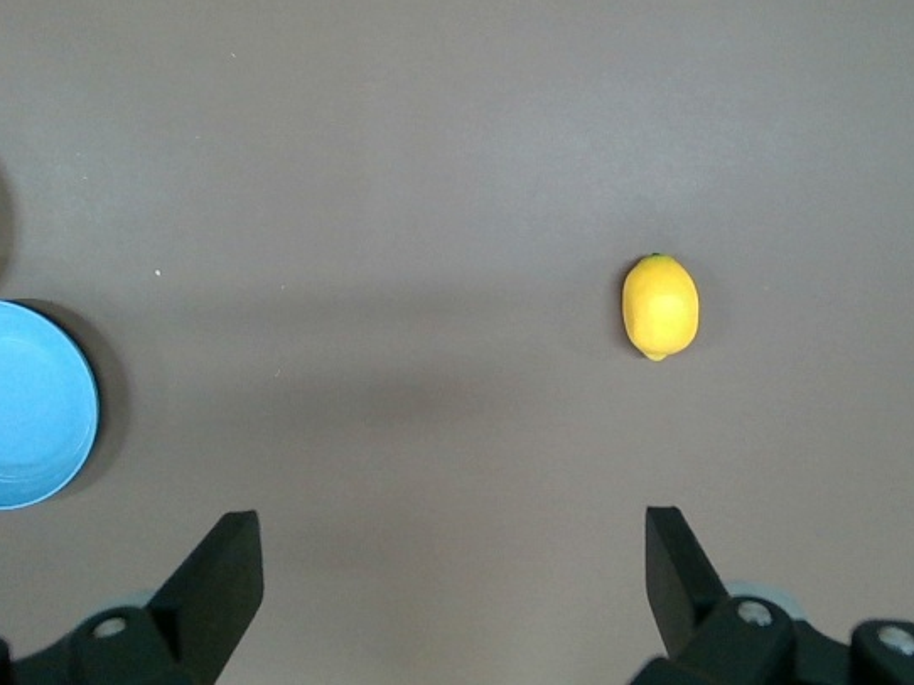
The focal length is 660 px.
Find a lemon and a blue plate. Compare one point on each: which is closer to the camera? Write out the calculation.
Lemon: at (658, 287), depth ≈ 54.6 cm
Blue plate: at (26, 397), depth ≈ 60.8 cm
Depths: 54.6 < 60.8
Closer to the camera: lemon
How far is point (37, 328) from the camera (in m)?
0.59
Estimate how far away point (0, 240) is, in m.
0.60
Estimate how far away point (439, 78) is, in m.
0.58
